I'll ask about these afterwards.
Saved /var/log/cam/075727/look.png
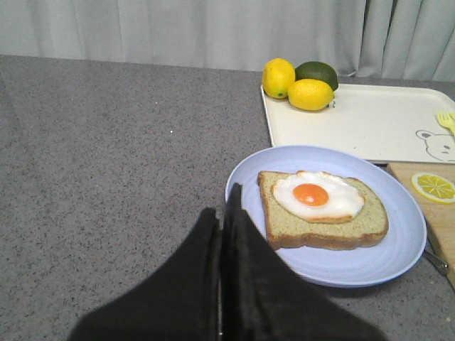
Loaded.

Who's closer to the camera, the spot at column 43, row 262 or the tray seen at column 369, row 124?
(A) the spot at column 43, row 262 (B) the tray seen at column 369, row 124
A
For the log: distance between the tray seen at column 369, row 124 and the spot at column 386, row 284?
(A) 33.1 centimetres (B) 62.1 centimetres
A
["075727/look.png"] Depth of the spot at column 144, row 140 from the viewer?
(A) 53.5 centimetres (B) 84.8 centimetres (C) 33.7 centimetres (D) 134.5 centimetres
A
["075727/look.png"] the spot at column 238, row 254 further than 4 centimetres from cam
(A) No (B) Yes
B
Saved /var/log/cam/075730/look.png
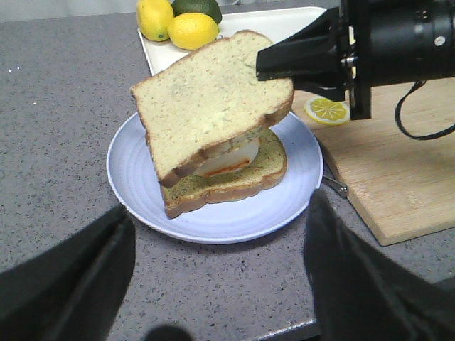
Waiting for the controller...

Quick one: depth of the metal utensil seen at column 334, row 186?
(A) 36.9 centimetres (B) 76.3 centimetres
A
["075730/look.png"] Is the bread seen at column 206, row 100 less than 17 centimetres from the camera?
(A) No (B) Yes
A
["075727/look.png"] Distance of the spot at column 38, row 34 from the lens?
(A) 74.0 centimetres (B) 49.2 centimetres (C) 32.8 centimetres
A
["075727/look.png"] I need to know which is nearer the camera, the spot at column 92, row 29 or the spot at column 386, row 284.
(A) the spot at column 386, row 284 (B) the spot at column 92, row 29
A
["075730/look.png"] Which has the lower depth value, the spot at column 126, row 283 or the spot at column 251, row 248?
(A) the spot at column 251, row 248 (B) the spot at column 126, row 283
B
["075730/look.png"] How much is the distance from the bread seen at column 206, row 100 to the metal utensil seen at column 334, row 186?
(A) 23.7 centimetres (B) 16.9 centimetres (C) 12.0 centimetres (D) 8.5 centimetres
B
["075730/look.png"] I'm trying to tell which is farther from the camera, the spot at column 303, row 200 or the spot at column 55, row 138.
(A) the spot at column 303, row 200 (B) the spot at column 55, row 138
B
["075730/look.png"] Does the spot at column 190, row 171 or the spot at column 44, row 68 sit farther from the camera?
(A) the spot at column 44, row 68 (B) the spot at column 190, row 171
A
